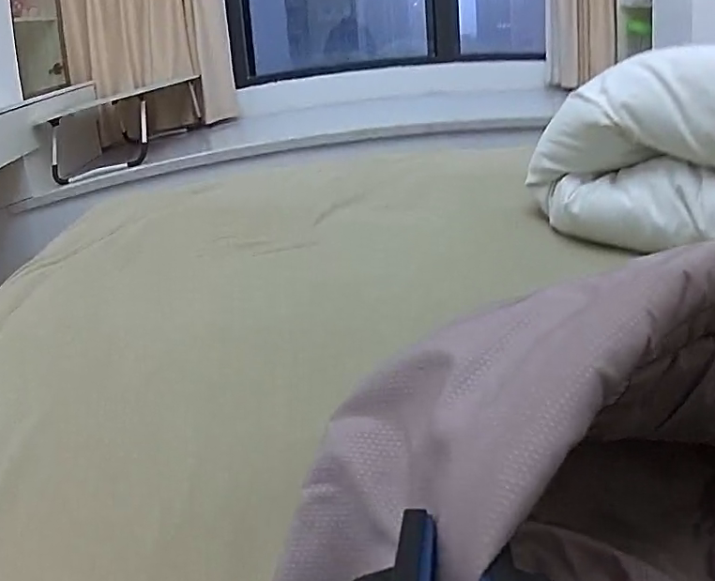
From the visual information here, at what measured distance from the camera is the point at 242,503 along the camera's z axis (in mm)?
353

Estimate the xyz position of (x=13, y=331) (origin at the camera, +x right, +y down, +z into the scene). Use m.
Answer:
(-0.451, 0.036, 0.663)

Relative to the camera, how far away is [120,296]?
705 millimetres

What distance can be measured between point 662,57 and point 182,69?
2.31 meters

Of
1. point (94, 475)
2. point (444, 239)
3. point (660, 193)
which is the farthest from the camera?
point (444, 239)

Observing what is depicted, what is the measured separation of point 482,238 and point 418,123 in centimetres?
114.1

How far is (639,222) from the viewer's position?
2.040ft

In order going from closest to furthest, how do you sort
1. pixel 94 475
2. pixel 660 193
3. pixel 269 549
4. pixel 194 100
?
pixel 269 549, pixel 94 475, pixel 660 193, pixel 194 100

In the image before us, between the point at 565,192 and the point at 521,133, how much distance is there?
1.14 meters

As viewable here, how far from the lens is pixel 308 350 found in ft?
1.72

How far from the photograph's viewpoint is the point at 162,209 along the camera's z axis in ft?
3.54

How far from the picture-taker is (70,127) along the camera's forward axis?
2.15m

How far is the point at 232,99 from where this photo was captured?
2.52 metres

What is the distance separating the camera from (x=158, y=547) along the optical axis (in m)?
0.32

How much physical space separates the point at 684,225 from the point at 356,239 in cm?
41.7

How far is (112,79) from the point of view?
243.9 centimetres

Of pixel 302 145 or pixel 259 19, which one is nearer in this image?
pixel 302 145

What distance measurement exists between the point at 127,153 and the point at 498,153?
1.61 meters

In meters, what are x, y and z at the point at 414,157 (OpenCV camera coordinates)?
(0.112, -0.279, 1.188)

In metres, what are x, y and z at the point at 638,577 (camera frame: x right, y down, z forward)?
(0.095, 0.098, 0.165)

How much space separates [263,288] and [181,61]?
85.52 inches

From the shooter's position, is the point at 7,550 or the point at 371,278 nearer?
the point at 7,550

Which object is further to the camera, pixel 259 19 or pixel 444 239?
pixel 259 19
